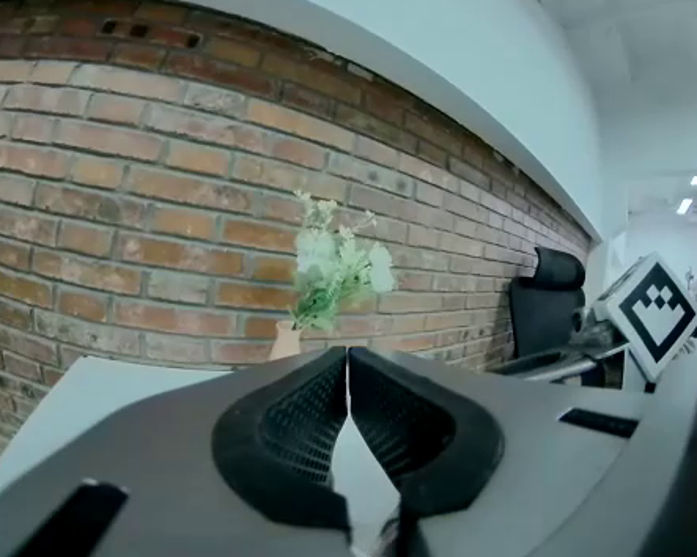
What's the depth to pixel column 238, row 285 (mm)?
415 mm

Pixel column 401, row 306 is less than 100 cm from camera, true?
yes

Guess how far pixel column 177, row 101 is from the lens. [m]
0.284 m

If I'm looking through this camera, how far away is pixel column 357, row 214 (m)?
0.498 m

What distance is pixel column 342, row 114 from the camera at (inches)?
16.8 in

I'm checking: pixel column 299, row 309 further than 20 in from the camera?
no

